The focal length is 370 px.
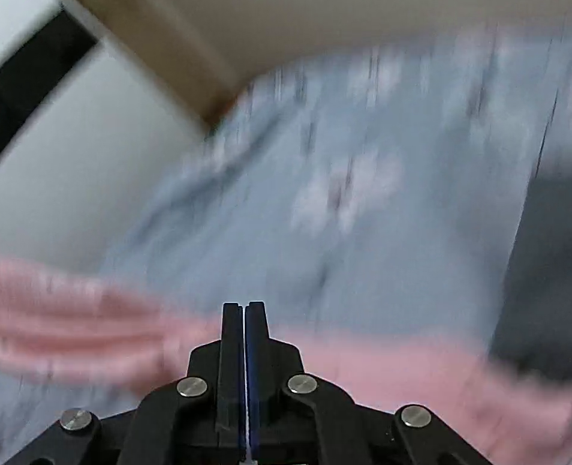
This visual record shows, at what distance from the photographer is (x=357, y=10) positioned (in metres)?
1.66

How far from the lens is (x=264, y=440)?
0.07 metres

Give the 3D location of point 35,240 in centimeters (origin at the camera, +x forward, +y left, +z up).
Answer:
(117.9, 95.1, -4.1)

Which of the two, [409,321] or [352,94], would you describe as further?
[352,94]

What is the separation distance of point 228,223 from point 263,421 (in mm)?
729

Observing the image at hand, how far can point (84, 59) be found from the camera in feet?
3.82

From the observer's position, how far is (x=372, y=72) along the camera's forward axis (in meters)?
0.82

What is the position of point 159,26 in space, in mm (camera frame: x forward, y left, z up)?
(2435, 944, 1612)

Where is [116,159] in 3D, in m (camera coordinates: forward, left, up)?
(1.333, 0.667, 0.289)

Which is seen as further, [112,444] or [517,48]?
[517,48]

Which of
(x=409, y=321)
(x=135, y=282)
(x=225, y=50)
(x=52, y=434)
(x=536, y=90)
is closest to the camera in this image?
(x=52, y=434)

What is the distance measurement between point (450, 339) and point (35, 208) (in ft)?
4.57

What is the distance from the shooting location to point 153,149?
56.21 inches

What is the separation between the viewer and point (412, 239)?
0.46 metres

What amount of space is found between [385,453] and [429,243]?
0.40m

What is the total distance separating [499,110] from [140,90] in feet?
4.33

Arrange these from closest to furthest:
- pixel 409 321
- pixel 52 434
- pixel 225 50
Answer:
pixel 52 434, pixel 409 321, pixel 225 50

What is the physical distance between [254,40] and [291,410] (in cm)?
254.2

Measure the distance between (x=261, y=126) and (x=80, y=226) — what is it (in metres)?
0.85

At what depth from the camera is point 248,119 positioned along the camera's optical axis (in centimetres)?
104.5

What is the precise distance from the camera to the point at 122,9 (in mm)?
2212

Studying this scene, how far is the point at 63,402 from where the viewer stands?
58.6cm

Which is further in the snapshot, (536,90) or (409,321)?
(536,90)
